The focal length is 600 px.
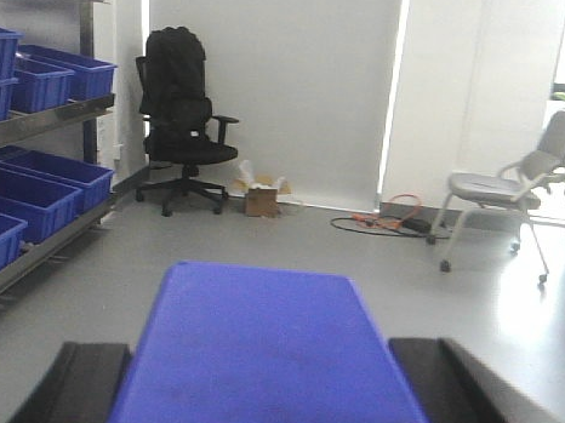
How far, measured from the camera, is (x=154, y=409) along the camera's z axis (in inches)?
3.10

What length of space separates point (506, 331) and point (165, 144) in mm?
2077

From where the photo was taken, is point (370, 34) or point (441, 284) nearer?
point (441, 284)

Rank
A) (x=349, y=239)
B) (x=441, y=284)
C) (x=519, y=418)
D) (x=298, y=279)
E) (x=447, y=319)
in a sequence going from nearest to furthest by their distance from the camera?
(x=519, y=418)
(x=298, y=279)
(x=447, y=319)
(x=441, y=284)
(x=349, y=239)

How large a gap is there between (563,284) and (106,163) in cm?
244.9

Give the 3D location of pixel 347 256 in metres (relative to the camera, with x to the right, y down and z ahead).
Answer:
(0.334, 0.233, 3.147)

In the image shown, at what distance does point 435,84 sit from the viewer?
3.628 meters

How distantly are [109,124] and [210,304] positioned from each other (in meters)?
3.460

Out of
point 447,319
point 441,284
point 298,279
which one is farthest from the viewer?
point 441,284

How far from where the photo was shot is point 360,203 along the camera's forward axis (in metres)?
3.911

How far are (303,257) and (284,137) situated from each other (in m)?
1.098

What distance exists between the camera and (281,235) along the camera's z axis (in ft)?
11.073

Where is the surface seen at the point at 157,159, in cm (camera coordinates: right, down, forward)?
(-73.7, -30.6, 352.7)

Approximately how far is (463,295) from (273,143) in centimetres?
166.4

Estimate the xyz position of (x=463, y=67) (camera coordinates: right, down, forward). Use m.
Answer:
(1.045, -0.836, 3.586)

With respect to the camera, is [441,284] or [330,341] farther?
[441,284]

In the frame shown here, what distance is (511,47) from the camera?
11.578 feet

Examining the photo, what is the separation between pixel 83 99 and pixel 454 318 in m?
1.855

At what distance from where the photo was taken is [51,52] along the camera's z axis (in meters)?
2.861

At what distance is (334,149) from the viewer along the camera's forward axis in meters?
3.875

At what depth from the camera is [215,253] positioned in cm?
303.0

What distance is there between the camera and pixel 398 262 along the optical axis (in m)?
3.124

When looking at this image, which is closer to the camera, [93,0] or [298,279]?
[298,279]
